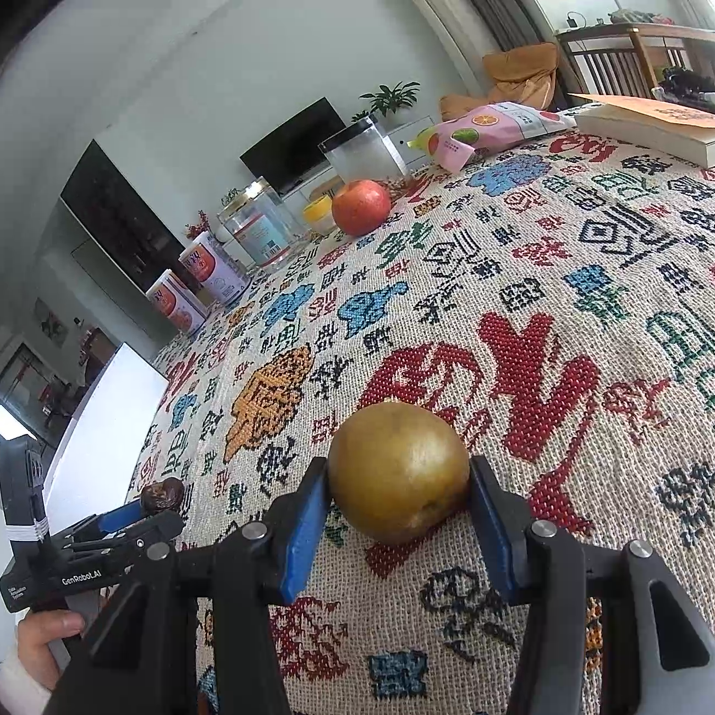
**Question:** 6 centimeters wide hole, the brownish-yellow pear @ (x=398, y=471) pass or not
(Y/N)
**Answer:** Y

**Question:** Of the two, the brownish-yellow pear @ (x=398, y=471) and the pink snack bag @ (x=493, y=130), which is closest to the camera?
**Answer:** The brownish-yellow pear

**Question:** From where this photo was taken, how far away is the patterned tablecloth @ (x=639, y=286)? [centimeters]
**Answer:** Approx. 12.9 centimeters

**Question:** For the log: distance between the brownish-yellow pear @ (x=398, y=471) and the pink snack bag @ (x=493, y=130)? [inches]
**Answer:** Approx. 15.9 inches

